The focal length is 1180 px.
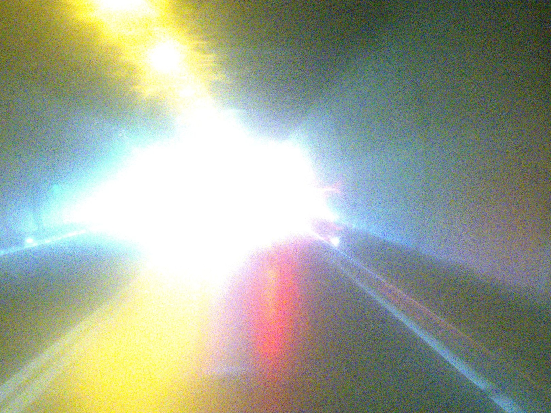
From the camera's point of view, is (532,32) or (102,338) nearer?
(102,338)

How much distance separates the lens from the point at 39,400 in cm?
834

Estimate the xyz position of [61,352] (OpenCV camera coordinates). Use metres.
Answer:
(-1.95, 1.32, 10.72)

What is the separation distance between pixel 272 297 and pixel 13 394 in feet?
55.6

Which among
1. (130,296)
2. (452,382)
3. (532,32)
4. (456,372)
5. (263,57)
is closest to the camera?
(452,382)

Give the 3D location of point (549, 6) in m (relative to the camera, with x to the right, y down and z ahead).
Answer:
(3.12, -2.27, 13.50)

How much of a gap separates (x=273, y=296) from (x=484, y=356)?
51.2 feet

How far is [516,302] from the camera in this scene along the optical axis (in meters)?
13.6

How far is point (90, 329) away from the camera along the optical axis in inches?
495

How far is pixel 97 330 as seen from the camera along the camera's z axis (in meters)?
12.3

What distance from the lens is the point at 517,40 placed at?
15.5 meters

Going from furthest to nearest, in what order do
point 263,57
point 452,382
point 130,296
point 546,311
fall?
point 263,57 → point 130,296 → point 546,311 → point 452,382

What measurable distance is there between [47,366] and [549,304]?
19.6 ft

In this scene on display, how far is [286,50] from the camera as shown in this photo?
32.2 metres

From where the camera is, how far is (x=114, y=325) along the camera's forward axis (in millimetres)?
12938

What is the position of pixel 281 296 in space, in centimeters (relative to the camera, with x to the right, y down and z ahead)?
(13, 192, 2548)

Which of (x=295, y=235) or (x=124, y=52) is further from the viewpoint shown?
(x=124, y=52)

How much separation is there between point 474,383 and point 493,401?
0.74 m

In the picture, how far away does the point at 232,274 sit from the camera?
998 inches

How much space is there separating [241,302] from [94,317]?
1230 centimetres

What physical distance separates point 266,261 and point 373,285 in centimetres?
756

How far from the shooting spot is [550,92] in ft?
45.0

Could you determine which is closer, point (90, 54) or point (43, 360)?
point (43, 360)
